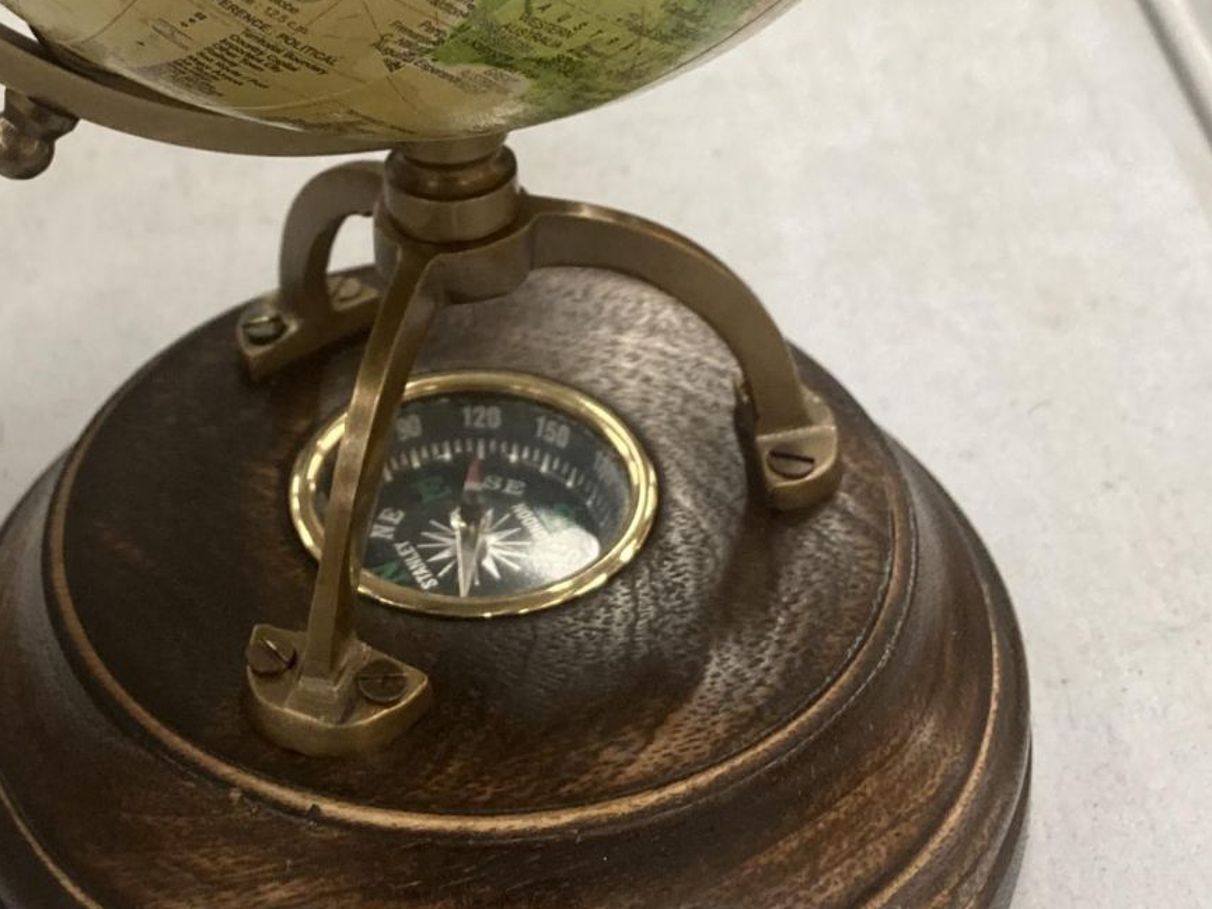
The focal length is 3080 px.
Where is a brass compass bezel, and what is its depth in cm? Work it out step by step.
Pixel: (527, 392)
Opposite edges: (293, 500), (662, 483)
Size in the image = sqrt((662 - 293)^2 + (500 - 483)^2) = 369 px
True size ≈ 4.8 cm
Depth = focal length * true size / size in the image = 3080 * 4.8 / 369 = 40.1 cm
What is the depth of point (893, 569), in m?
0.39
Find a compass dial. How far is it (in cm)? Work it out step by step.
Pixel: (492, 497)
Opposite edges: (293, 511), (653, 483)
Size in the image = sqrt((653 - 293)^2 + (511 - 483)^2) = 361 px
True size ≈ 4.7 cm
Depth = focal length * true size / size in the image = 3080 * 4.7 / 361 = 40.1 cm
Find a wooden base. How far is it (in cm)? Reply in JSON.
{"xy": [527, 831], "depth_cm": 35.5}
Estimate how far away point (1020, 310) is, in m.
0.48
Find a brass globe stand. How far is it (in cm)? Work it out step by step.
Pixel: (419, 275)
Opposite edges: (247, 688), (618, 210)
Size in the image = sqrt((618 - 247)^2 + (688 - 210)^2) = 605 px
True size ≈ 7.4 cm
Depth = focal length * true size / size in the image = 3080 * 7.4 / 605 = 37.7 cm
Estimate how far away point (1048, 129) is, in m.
0.53
